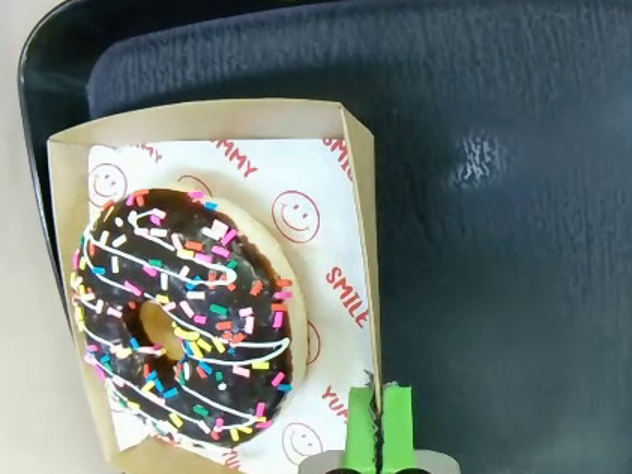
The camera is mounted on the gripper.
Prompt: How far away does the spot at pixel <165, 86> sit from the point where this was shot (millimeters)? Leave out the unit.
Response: 211

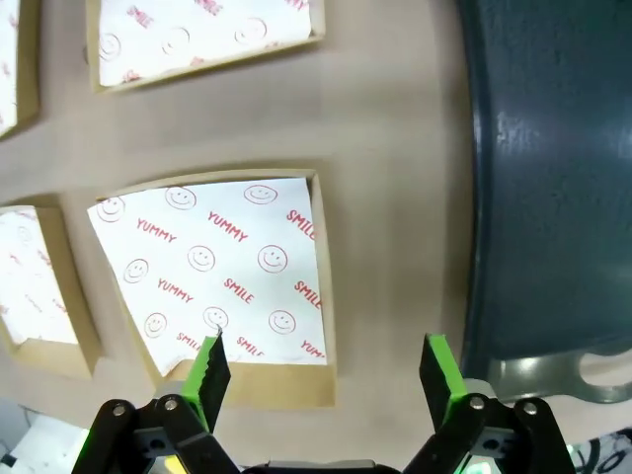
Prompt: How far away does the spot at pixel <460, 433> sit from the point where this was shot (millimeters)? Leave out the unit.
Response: 83

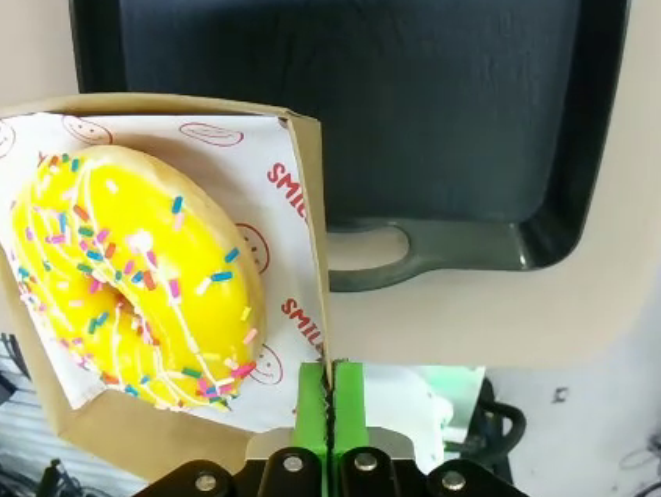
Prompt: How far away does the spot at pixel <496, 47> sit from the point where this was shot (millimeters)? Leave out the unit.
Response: 284

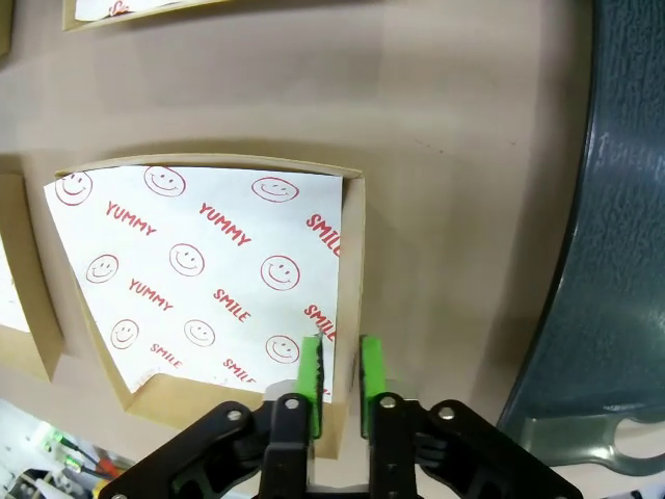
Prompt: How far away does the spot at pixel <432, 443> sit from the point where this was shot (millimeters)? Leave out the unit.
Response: 93

